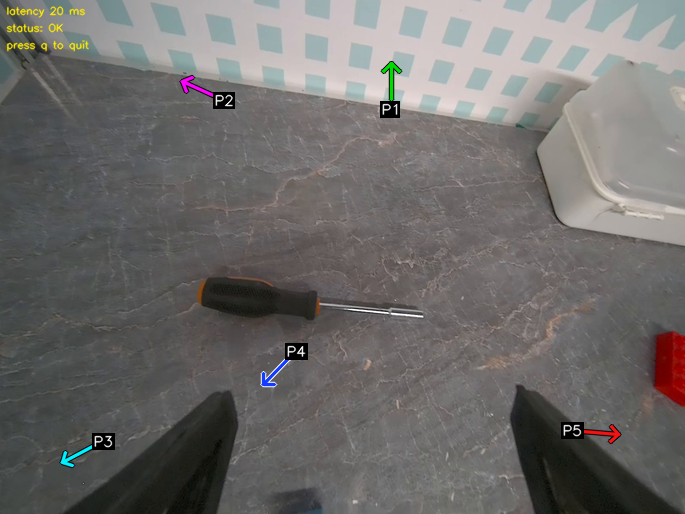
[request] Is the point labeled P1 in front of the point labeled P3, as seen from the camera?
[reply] no
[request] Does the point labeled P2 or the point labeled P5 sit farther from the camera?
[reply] the point labeled P2
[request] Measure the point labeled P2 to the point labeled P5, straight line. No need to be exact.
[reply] 600 mm
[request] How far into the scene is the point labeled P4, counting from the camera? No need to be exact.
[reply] 242 mm
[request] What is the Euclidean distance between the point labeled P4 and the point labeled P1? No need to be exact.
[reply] 408 mm
